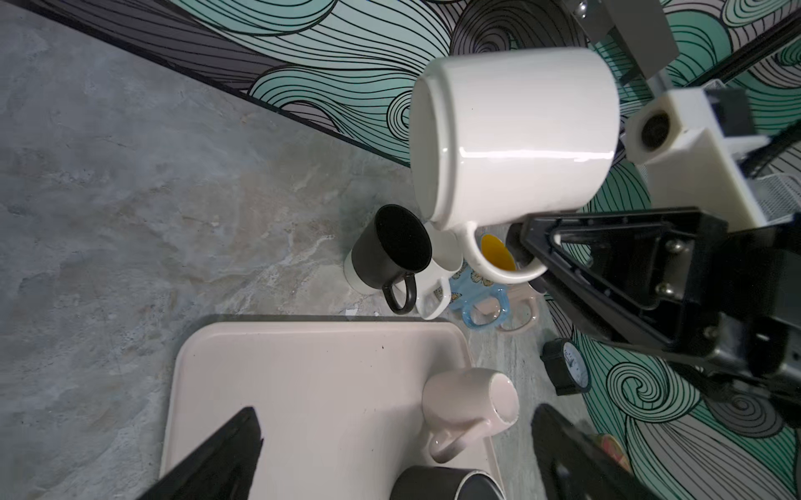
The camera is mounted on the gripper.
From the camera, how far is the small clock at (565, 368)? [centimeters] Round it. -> roughly 56 centimeters
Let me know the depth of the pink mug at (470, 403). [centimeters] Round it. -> roughly 32 centimeters
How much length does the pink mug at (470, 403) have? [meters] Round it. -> roughly 0.13 meters
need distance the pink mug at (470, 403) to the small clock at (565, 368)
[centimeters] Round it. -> roughly 35 centimeters
